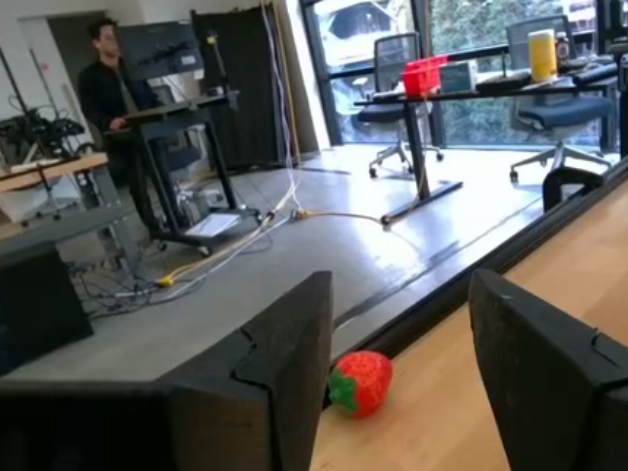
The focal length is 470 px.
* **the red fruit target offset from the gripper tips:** Left: 1.0 cm, down: 16.4 cm and forward: 17.7 cm.
